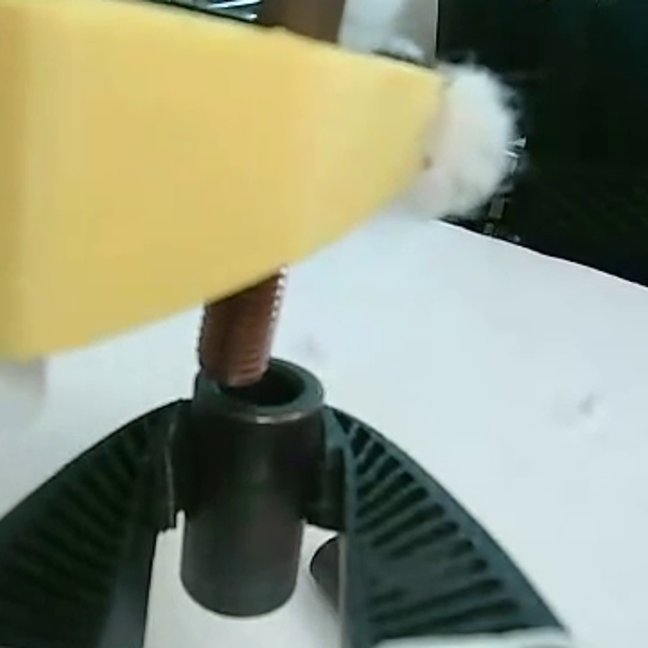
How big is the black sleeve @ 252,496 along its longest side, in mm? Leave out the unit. 40
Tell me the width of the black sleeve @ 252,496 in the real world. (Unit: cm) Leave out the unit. 2.2
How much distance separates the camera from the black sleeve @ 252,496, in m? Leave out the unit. 0.117
